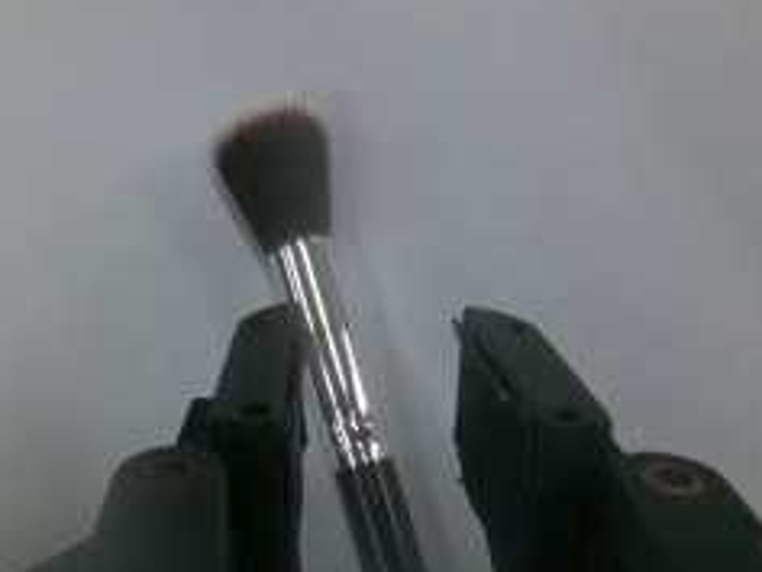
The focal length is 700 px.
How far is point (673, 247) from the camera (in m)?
0.145
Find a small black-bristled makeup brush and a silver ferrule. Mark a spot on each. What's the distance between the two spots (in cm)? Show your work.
Small black-bristled makeup brush: at (272, 147), depth ≈ 13.9 cm
Silver ferrule: at (305, 266), depth ≈ 13.8 cm
Difference across the image ≈ 2.5 cm
Depth difference = 13.9 - 13.8 = 0.1 cm
Total distance = sqrt(difference across the image^2 + depth difference^2) = sqrt(2.5^2 + 0.1^2) = 2.5 cm
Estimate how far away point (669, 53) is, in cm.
15.2
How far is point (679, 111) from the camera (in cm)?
15.0
